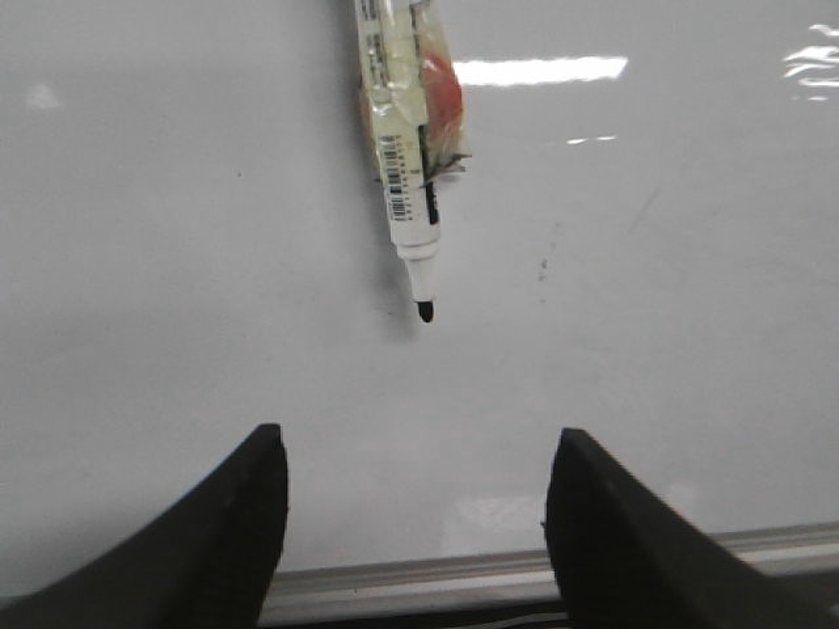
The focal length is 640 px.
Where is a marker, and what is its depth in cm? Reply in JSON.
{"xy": [391, 68], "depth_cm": 17.0}
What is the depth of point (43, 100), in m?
0.187
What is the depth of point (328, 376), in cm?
21.6
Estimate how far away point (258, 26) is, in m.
0.187
